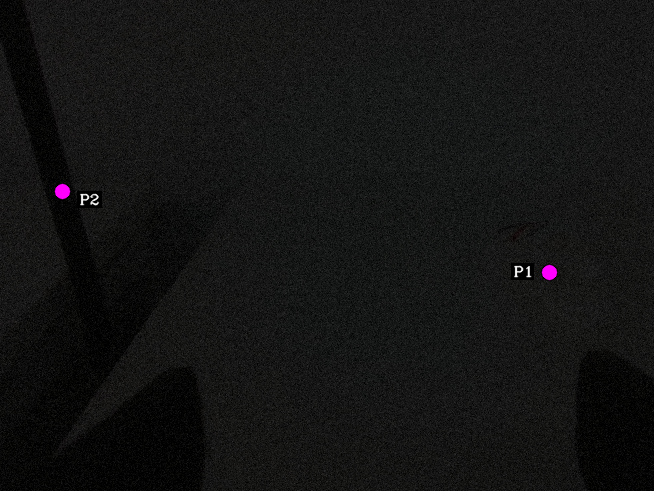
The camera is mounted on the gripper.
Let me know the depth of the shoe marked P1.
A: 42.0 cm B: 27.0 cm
A
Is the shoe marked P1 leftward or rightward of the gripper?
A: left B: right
B
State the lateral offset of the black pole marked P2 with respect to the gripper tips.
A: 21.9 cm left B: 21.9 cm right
A
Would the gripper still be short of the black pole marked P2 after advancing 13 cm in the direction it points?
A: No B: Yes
B
